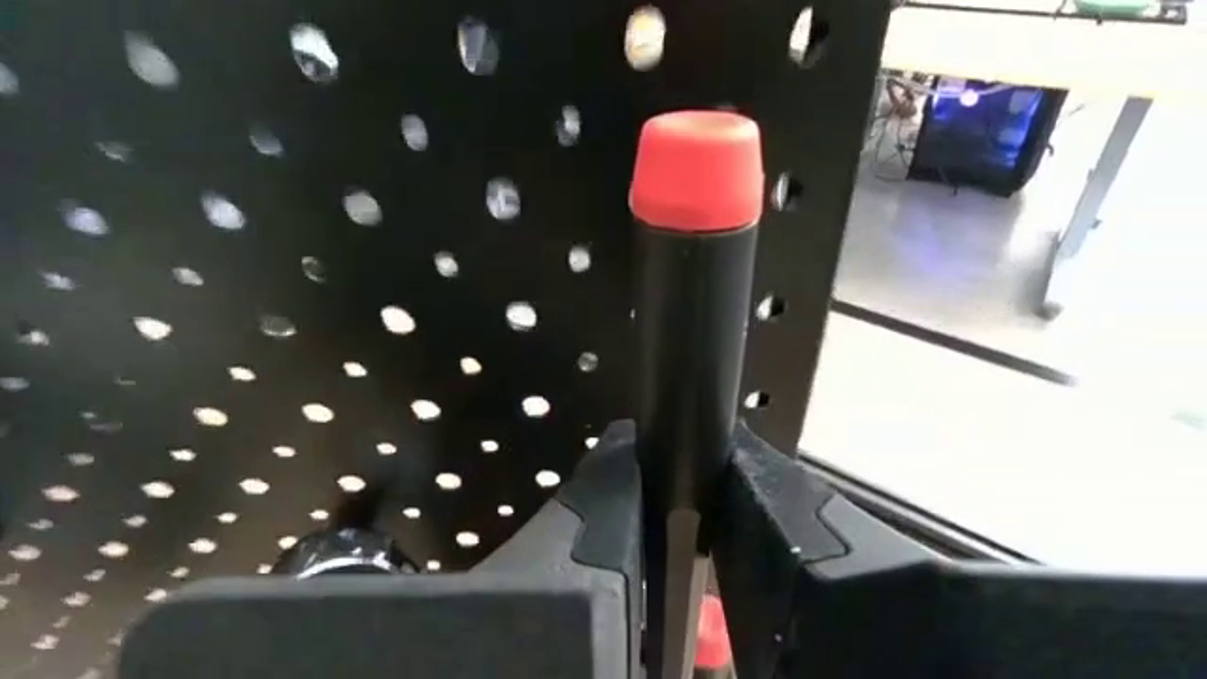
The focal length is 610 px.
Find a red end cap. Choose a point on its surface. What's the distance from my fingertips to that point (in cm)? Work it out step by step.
Where the fingertips would meet: pixel (674, 447), depth: about 10.9 cm
Red end cap: pixel (698, 172), depth: about 6.7 cm
Ahead = object depth - fingertip depth = 6.7 - 10.9 = -4.2 cm
Right of the fingertips: about -0.1 cm
Down from the fingertips: about -3.7 cm
Total distance = sqrt(ahead^2 + right^2 + down^2) = sqrt((-4.2)^2 + (-0.1)^2 + (-3.7)^2) = 5.6 cm
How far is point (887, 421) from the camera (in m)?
1.688
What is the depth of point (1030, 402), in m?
1.732
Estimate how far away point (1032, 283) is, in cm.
220.1
